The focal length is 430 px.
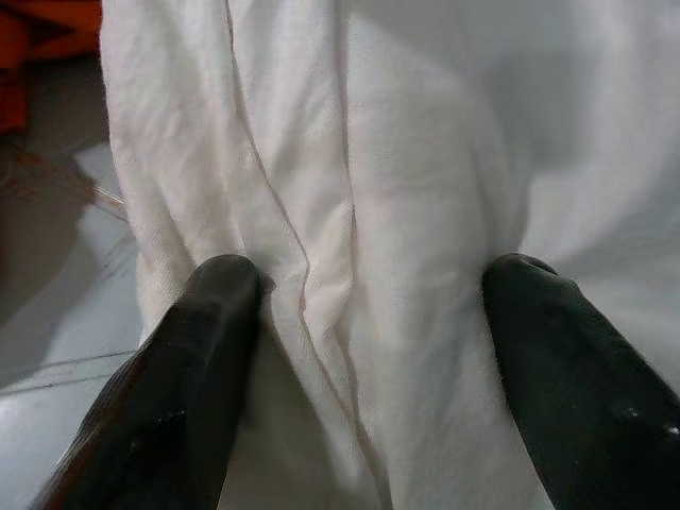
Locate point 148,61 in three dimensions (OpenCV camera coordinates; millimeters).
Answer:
(-39, -38, 86)

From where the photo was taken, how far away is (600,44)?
9.6 cm

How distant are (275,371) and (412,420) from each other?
0.029 meters

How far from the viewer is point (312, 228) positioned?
9.5 cm

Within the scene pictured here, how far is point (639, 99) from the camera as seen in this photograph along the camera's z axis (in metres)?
0.095

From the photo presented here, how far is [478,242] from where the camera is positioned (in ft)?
0.280

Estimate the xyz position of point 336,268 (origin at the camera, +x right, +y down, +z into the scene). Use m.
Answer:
(-0.001, 0.003, 0.085)

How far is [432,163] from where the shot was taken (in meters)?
0.082

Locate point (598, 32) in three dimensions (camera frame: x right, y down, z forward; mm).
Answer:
(57, -49, 96)

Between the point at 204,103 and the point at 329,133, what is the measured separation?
28 mm

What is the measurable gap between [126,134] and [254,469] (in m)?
0.070

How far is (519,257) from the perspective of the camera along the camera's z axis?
0.090 meters

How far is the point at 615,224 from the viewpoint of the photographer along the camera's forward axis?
3.58 inches

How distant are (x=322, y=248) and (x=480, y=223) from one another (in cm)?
3.2

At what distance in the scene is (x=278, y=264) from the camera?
97 millimetres

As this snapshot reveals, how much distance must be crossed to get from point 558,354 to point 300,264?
53mm

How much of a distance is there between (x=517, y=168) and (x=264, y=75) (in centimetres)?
5.5

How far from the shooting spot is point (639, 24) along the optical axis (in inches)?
3.91
